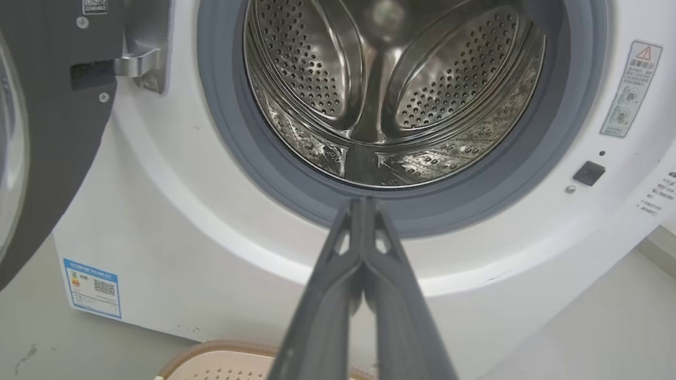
Looking through the camera, pixel (x=100, y=237) is about four hundred twenty-eight millimetres away.
Pixel (x=513, y=128) lies at roughly three hundred sixty-five millimetres from the camera.
The additional distance from the camera to pixel (x=275, y=298), beyond pixel (x=2, y=143), is two hundred ninety-seven millimetres.
From the lens, pixel (x=170, y=152) is about three hundred seventy millimetres away.
Relative to the camera, pixel (x=9, y=144) sits at a depth of one hundred fifty-six millimetres.
